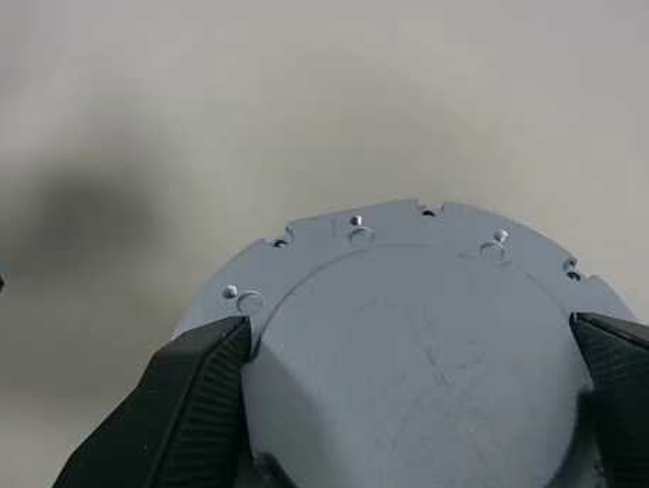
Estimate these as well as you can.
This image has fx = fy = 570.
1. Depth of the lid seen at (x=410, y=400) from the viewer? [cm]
8.7cm
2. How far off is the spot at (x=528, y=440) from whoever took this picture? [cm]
8.2cm
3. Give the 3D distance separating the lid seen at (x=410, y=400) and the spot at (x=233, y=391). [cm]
2.7cm
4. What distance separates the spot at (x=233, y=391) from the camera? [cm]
8.6cm
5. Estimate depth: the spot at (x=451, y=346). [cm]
9.2cm
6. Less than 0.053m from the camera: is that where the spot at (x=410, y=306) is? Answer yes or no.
No
